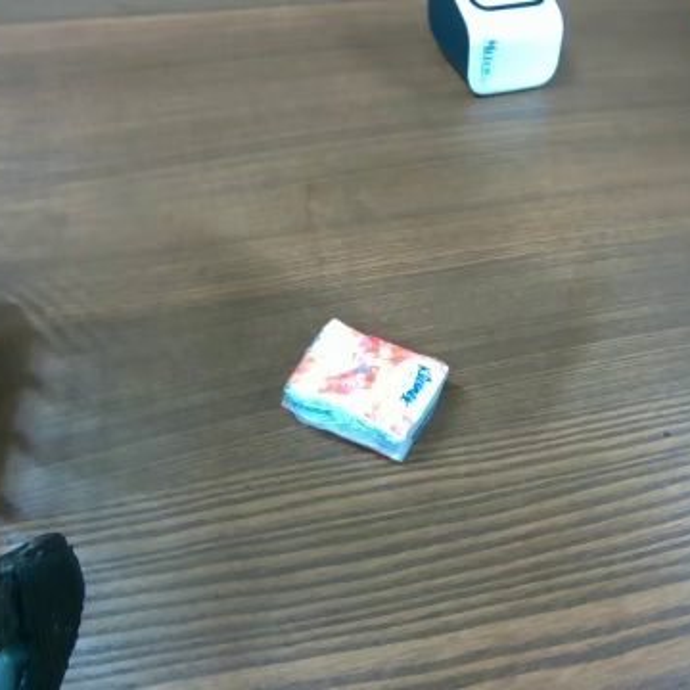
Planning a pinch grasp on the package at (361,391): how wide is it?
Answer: Approx. 7.1 centimeters.
